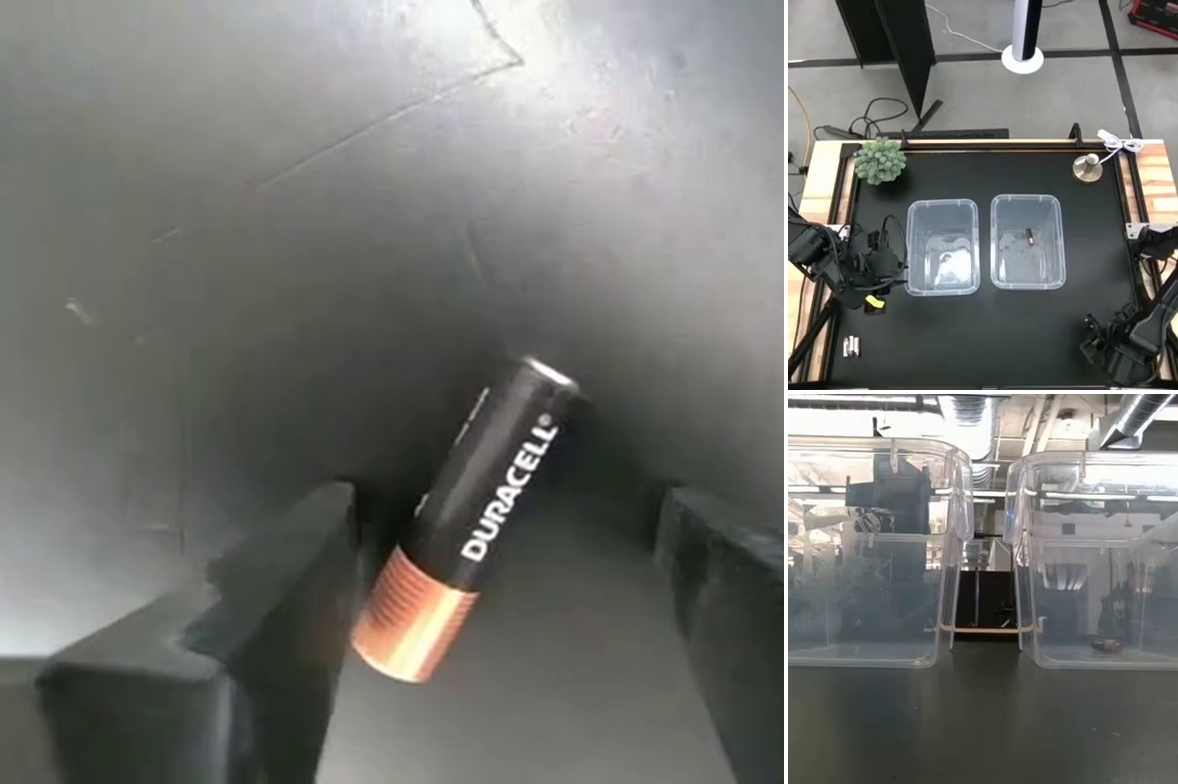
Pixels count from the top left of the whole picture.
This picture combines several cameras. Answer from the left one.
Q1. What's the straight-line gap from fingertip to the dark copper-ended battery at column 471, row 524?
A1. Approximately 0.7 centimetres

